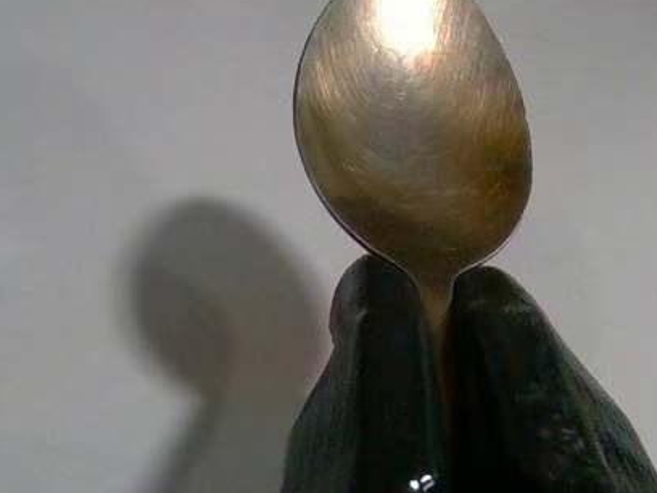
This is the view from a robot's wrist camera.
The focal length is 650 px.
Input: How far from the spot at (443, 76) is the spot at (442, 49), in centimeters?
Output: 0.5 centimeters
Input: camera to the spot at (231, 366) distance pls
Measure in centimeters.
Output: 12.8 centimeters
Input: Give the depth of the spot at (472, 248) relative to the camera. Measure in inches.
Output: 4.3 inches
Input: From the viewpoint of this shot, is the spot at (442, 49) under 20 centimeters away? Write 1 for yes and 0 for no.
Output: 1
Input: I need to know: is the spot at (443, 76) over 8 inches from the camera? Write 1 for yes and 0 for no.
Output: 0
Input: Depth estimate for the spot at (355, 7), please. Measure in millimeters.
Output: 112 millimeters
